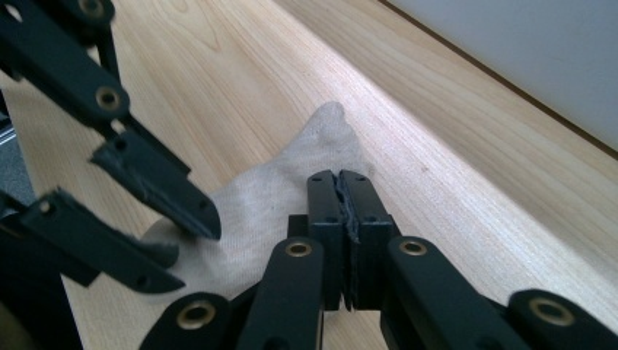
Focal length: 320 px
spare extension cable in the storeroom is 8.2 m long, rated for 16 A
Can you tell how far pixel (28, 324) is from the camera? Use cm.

22

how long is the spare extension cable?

8.2 m

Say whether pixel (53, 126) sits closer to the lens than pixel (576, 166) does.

no

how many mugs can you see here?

There are no mugs in view.

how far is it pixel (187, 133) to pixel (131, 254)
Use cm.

10

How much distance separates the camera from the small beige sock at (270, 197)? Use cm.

10

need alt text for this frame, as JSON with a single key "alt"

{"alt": "Two black robot grippers over a beige sock-like cloth on a light wood surface"}

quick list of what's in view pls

two black grippers, beige sock-like cloth, light wood surface

